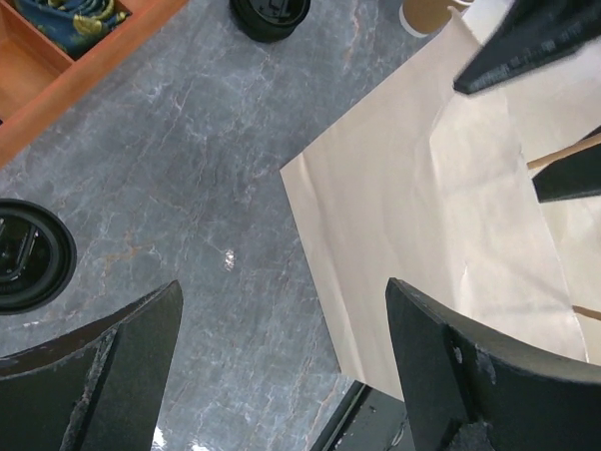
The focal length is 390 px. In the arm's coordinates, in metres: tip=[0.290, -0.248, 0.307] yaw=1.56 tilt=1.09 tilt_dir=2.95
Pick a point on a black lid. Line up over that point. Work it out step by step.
Black lid: pixel (18, 249)
Where the gripper would land: (198, 305)
Error right in the picture ≈ -0.144 m
Error up in the picture ≈ 0.037 m
Picture right, in the arm's axes = (cos(yaw), sin(yaw)) = (cos(1.56), sin(1.56)) = (0.011, 1.000)
Picture up, in the arm's axes = (-sin(yaw), cos(yaw)) = (-1.000, 0.011)
Move = error right × picture right + error up × picture up = -0.144 × (0.011, 1.000) + 0.037 × (-1.000, 0.011) = (-0.039, -0.144) m
New position = tip + move = (0.290, -0.248) + (-0.039, -0.144) = (0.251, -0.392) m
Distance to move = √((-0.039)² + (-0.144)²) = 0.149 m
Lined up to begin with (within 0.02 m)? 0.149 ≥ 0.02, so no
